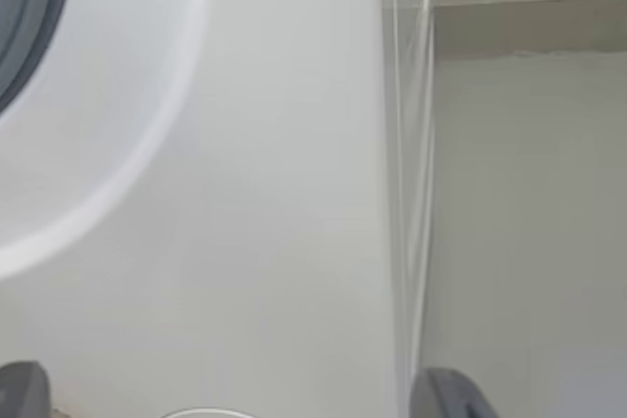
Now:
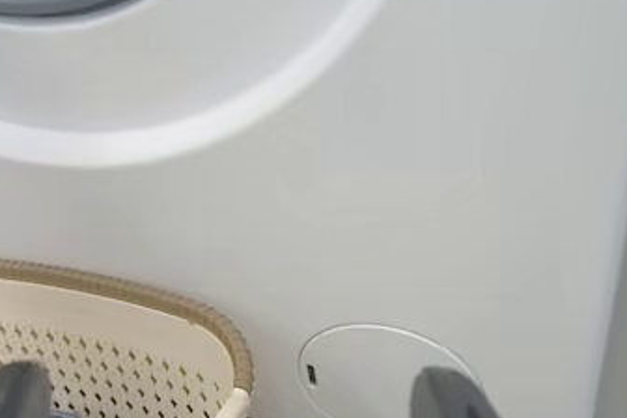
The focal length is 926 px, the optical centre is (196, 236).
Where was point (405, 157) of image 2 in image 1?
[207, 258]
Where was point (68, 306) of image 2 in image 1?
out of view
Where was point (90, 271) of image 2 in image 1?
out of view
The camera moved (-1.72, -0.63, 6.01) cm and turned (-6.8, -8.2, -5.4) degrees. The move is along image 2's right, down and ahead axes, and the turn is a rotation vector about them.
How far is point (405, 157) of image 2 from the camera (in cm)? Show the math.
Same point in image 1: (207, 258)
Lens distortion: small
Corrected for the turn = (207, 258) rotated by (6.8, 8.2, 5.4) degrees = (344, 155)
Disparity in x = 344 - 405 = -61 px
Pixels from centre = 344 - 196 = 148 px
Depth = (focal length * move right - pixels from centre * move ahead) / disparity = (926 * (-1.72) - 148 * 6.01) / (-61) = (-1592.72 - 889.48) / (-61) = -2482.2 / (-61) = 40.7 cm
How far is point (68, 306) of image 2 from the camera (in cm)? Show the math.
Same point in image 1: out of view, so can't triangulate
Depth by eye: about 56.1 cm
